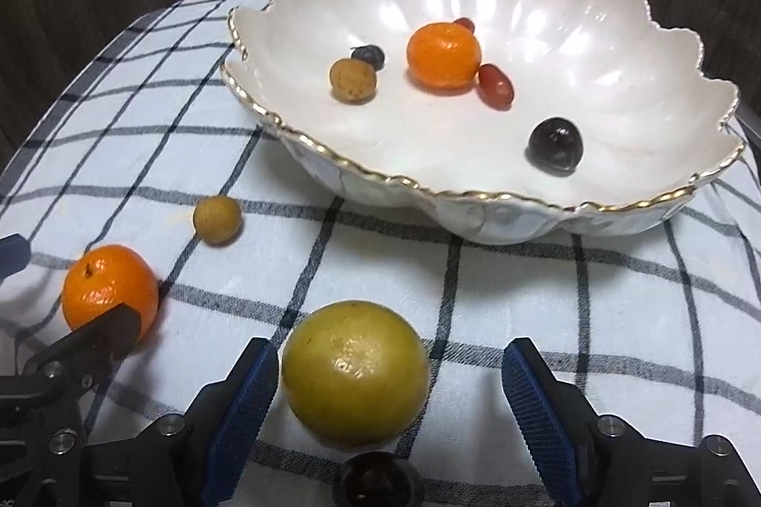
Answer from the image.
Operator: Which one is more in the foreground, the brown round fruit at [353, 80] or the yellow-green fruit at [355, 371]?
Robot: the yellow-green fruit
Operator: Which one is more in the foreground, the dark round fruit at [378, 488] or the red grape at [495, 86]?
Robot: the dark round fruit
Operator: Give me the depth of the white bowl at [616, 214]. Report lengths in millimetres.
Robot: 117 millimetres
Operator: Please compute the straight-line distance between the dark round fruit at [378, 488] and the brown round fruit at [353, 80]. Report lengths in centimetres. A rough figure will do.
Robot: 20 centimetres
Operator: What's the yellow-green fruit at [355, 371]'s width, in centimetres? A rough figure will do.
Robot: 4 centimetres
